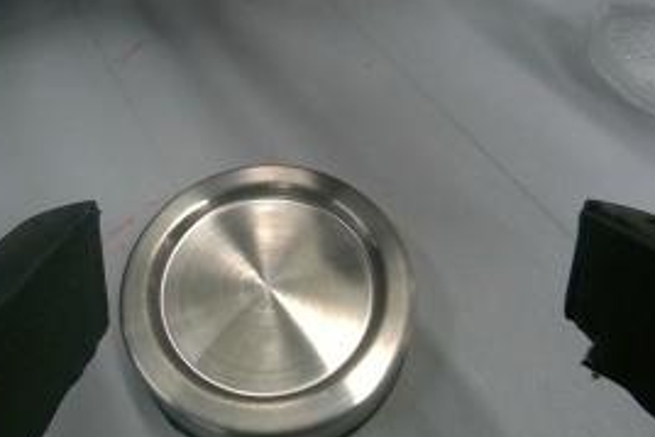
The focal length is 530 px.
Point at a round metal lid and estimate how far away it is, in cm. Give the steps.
Pixel: (265, 311)
Edges: (120, 311), (409, 311)
Size in the image = 409 - 120 = 289 px
Physical size ≈ 6.9 cm
Depth = focal length · physical size / size in the image = 530 · 6.9 / 289 = 12.7 cm
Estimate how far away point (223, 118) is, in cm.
18.4
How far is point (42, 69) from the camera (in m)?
0.20
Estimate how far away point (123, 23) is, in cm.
21.5
